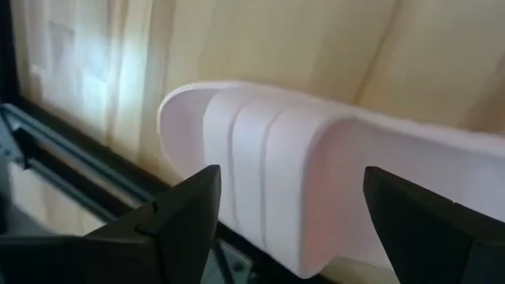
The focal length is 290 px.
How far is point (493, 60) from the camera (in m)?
0.138
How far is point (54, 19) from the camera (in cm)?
26.6
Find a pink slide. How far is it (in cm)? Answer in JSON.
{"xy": [293, 143], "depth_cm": 13.2}
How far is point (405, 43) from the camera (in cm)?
15.2
